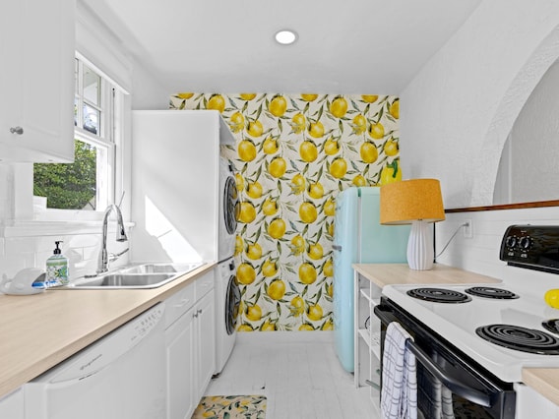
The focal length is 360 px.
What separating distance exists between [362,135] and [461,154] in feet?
4.46

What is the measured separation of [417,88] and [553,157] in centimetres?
143

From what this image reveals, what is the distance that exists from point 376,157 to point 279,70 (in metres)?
1.28

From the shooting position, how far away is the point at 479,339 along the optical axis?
2.95 feet

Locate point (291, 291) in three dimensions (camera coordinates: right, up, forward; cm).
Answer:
(12, -81, 351)

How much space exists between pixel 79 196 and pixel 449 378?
2206 mm

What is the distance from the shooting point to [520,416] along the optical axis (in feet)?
2.40

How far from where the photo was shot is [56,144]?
1.40 metres

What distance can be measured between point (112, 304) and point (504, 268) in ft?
5.74

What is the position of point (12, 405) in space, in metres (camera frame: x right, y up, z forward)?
(-0.54, -0.40, 0.74)

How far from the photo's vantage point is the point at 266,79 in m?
3.17

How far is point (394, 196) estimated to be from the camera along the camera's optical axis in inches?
85.7

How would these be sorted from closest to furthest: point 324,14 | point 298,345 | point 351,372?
1. point 324,14
2. point 351,372
3. point 298,345

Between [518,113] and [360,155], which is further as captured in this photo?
[360,155]

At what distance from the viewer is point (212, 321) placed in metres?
2.55

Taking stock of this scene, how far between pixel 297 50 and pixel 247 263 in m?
1.97

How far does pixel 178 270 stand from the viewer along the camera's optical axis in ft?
8.22

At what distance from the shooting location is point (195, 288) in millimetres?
2131

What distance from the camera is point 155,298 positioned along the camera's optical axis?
1463mm

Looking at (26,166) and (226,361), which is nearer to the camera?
(26,166)

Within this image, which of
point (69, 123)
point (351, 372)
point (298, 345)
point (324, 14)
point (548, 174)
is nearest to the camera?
point (69, 123)

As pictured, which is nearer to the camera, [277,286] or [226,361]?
[226,361]

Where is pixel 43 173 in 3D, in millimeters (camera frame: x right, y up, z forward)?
(-1223, 187, 1893)
